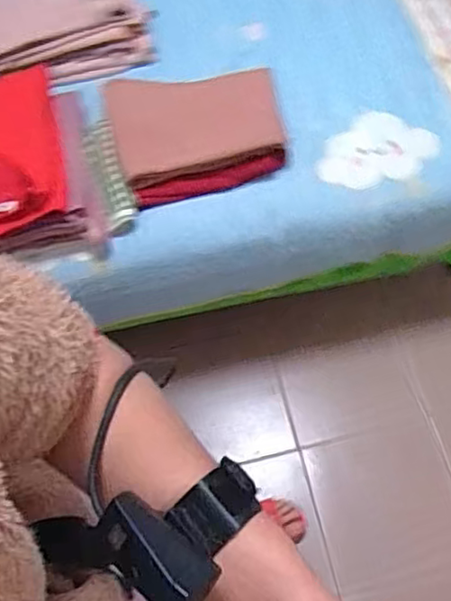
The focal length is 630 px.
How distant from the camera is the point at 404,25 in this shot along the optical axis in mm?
1211

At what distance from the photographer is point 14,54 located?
3.752 ft

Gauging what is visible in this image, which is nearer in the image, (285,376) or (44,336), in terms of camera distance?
(44,336)

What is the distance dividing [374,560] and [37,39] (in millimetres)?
1175

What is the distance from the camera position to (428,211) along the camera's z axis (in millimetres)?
1104

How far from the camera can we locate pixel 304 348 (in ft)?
4.730

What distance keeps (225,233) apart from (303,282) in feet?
0.732

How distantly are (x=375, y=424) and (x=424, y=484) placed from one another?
15.5 cm

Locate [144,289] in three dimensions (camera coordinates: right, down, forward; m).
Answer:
(-0.139, -0.020, 1.103)

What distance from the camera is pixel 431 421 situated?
1.366 metres

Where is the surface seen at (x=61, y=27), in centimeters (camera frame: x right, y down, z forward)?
(-29.1, -48.8, 113.2)

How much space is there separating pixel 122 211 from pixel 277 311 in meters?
0.530

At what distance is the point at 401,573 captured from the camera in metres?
1.249

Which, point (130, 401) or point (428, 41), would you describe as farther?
point (428, 41)

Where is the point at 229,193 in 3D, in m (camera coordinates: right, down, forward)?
(0.007, -0.181, 1.066)

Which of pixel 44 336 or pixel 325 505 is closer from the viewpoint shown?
pixel 44 336

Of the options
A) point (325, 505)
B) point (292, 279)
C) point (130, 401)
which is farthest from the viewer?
point (325, 505)

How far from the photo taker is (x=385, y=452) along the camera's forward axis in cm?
134.2

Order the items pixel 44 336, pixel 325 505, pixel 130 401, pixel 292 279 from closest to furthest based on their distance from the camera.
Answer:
pixel 44 336
pixel 130 401
pixel 292 279
pixel 325 505

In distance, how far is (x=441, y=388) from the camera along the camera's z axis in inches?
55.58

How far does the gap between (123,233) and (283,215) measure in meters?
0.266

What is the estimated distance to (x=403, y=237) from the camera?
114.5 centimetres

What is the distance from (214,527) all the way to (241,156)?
76.4cm
